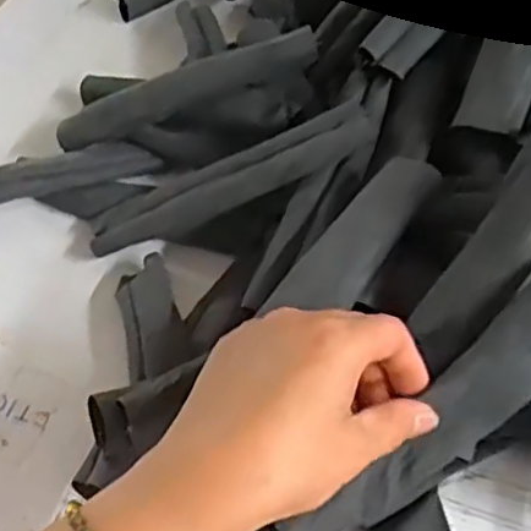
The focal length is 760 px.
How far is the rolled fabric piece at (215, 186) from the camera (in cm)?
47.1
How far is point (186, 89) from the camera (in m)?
0.501
